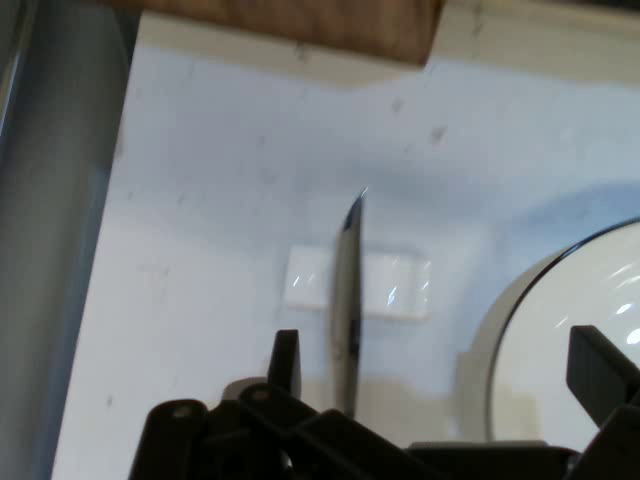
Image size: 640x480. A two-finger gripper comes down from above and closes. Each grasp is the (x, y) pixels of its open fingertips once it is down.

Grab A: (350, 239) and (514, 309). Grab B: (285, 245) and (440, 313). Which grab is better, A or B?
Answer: B

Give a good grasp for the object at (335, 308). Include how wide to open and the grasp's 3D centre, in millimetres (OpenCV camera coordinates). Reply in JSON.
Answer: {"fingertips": [[279, 269], [443, 302]], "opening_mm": 88, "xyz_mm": [20, 24, 317]}

